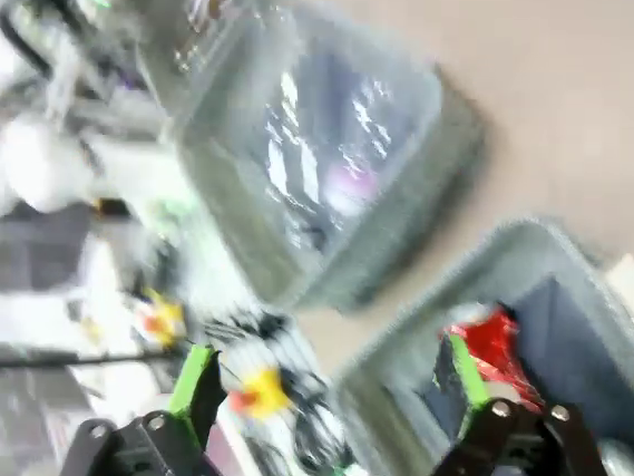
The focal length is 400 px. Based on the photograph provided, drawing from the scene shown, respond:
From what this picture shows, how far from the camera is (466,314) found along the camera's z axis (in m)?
0.304

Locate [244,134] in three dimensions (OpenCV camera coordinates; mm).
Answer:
(-91, -130, 490)

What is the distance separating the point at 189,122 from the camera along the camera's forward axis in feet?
1.486

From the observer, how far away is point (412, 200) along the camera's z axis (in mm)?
279

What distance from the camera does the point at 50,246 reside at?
282.2cm

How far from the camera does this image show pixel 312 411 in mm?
597

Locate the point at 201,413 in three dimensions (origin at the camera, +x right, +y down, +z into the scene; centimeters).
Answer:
(-3.4, 5.2, 10.9)

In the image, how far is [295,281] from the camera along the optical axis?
376 mm

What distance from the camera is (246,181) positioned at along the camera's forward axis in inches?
18.68

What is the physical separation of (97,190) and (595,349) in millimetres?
848

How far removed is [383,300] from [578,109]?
0.242 meters

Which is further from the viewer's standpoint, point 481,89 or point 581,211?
point 481,89

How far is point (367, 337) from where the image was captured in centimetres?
38.9

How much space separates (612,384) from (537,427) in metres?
0.215

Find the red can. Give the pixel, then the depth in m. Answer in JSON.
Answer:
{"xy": [489, 345], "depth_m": 0.278}

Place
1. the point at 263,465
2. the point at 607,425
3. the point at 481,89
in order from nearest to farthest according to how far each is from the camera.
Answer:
the point at 607,425
the point at 481,89
the point at 263,465

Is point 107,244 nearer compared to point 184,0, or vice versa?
point 184,0

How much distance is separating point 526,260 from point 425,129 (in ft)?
0.408
